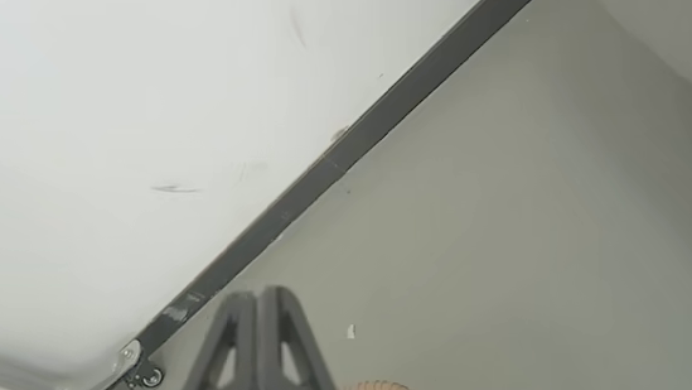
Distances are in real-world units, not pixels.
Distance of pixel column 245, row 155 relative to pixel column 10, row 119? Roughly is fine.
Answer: 277 mm
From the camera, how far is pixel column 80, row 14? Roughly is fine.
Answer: 619 mm
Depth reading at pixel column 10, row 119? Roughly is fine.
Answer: 665 mm
